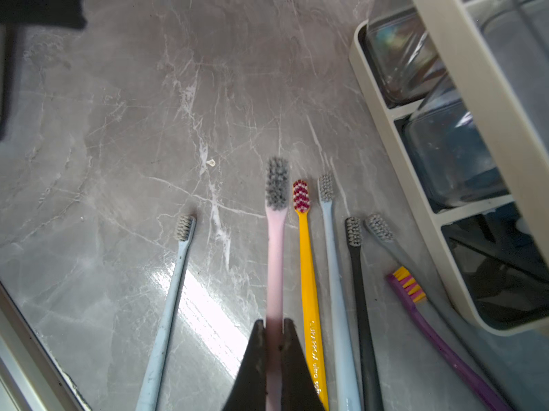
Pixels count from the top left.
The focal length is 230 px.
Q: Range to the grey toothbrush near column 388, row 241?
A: 170 mm
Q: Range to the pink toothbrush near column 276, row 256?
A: 92 mm
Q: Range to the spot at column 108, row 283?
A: 195 mm
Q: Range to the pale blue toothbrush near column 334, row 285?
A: 169 mm
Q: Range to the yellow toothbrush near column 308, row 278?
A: 172 mm
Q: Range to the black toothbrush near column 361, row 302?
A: 167 mm
